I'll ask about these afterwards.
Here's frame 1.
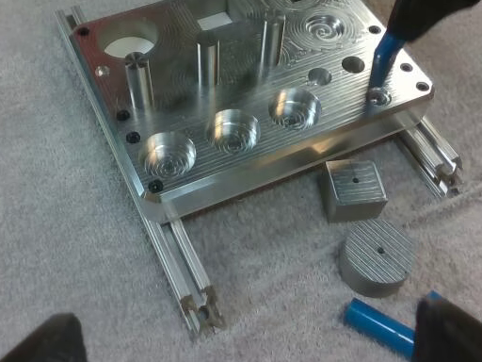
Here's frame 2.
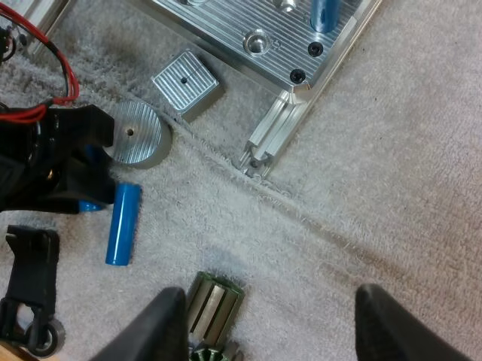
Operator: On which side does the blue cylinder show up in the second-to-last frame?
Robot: right
